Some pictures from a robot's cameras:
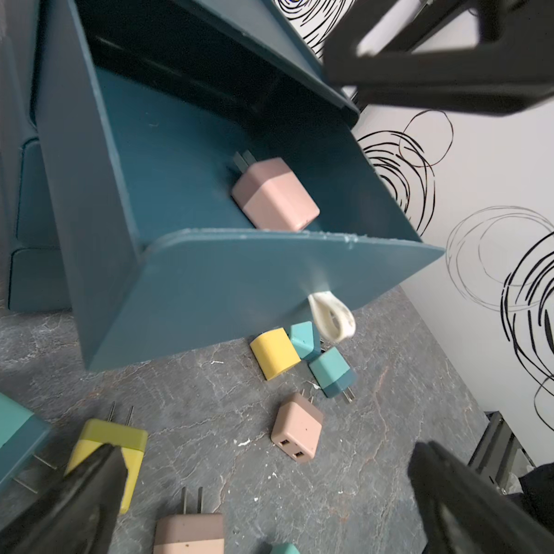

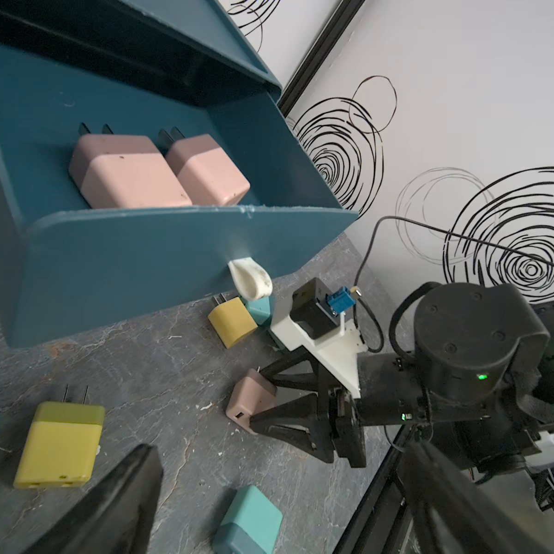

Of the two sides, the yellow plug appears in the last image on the left.
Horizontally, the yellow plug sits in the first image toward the left.
